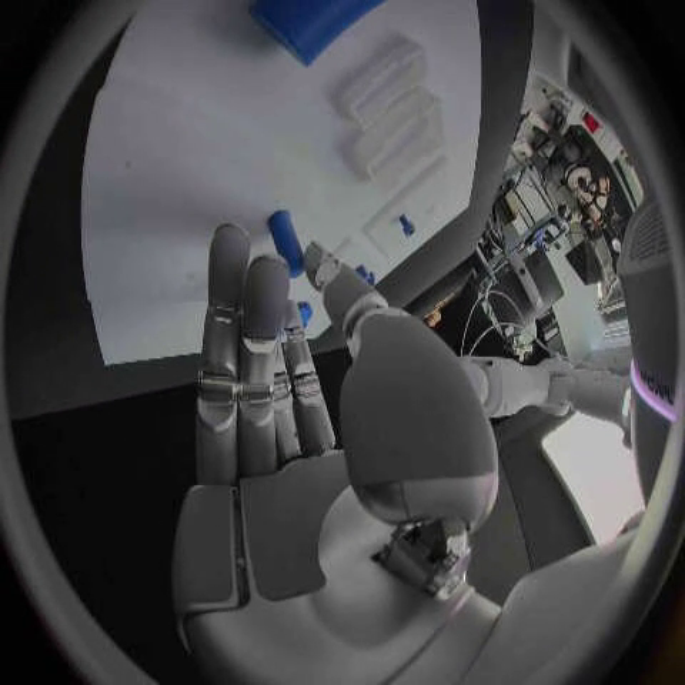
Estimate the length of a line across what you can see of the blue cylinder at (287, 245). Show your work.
Actual size ≈ 4.3 cm
Opposite edges: (276, 211), (297, 275)
Size in pixels = √((297 − 276)² + (275 − 211)²) = 67 px
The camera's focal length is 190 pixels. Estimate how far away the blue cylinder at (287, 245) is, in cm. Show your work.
Depth = focal length × actual size ÷ size in pixels = 190 × 4.3 ÷ 67 = 12.2 cm
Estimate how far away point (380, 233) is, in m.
0.214
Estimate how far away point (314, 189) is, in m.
0.125
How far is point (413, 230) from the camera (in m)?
0.193
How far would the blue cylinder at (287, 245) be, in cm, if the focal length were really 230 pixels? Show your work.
Depth = focal length × actual size ÷ size in pixels = 230 × 4.3 ÷ 67 = 14.8 cm
